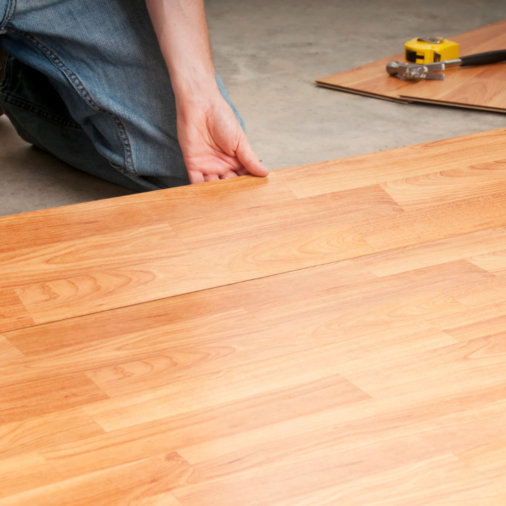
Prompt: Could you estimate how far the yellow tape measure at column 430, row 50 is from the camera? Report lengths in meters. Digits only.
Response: 1.484

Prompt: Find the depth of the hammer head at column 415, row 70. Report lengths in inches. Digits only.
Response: 56.4

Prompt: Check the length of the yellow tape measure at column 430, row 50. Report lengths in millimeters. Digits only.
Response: 91

